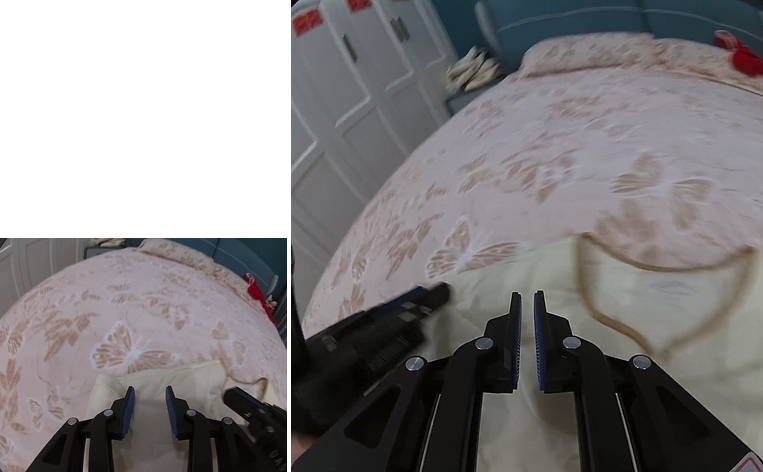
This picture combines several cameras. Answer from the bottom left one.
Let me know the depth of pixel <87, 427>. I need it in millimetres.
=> 65
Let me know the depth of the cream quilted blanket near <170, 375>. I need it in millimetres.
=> 168
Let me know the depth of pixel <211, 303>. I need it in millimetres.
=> 383
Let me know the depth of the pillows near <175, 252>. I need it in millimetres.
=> 696
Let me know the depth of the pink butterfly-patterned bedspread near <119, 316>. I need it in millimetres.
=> 232
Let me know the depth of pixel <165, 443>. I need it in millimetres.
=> 120
